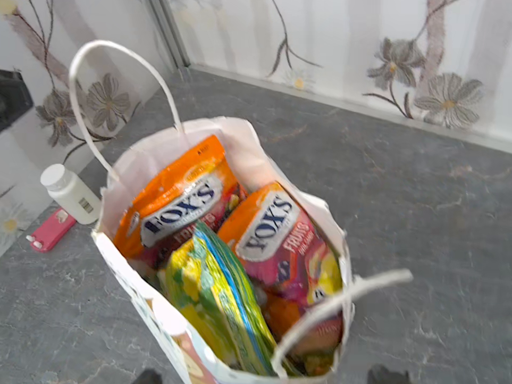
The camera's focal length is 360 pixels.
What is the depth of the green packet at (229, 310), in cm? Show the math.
Actual span ≈ 10.2 cm
Edge pixels: (177, 249), (270, 358)
Apparent span = √((270 − 177)² + (358 − 249)²) = 143 px
Distance = focal length × actual span / apparent span = 360 × 10.2 / 143 = 25.7 cm
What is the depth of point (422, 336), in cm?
43.5
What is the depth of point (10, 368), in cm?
50.8
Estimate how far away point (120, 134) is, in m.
0.751
